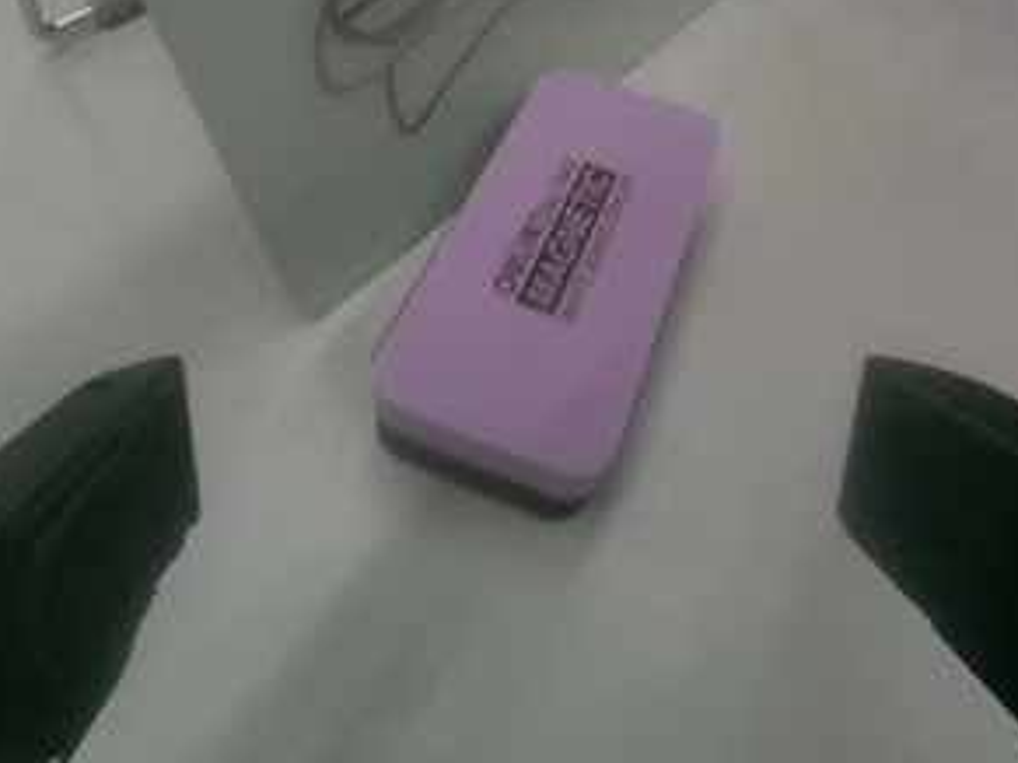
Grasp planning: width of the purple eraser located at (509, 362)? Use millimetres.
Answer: 50
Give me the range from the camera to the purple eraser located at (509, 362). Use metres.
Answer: 0.153
